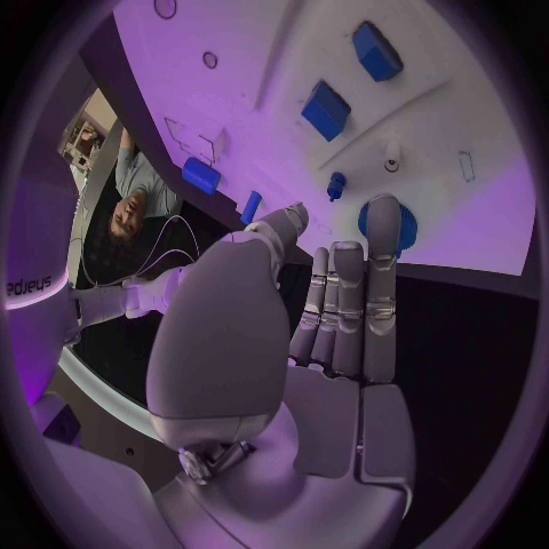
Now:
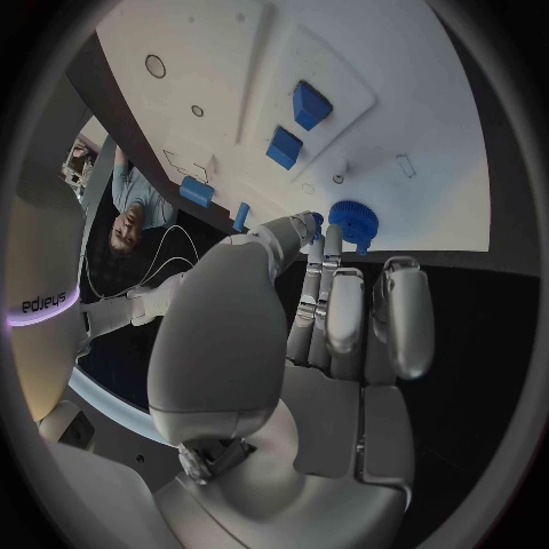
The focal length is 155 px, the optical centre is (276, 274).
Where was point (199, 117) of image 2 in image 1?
[212, 69]
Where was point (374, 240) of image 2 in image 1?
[408, 251]
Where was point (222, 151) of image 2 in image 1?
[235, 122]
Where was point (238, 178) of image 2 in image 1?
[251, 161]
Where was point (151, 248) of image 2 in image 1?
[152, 238]
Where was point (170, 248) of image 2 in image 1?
[172, 240]
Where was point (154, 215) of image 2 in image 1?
[157, 204]
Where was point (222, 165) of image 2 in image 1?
[233, 141]
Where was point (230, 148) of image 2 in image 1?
[246, 117]
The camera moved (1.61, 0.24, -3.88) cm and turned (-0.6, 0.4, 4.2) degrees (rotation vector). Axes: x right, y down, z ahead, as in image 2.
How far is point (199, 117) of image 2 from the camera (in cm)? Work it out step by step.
Match in image 1: (212, 69)
Lens distortion: too large to triangulate
Estimated depth ≈ 10.3 cm
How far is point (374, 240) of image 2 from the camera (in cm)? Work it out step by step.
Match in image 1: (408, 251)
Lens distortion: too large to triangulate
Estimated depth ≈ 18.8 cm
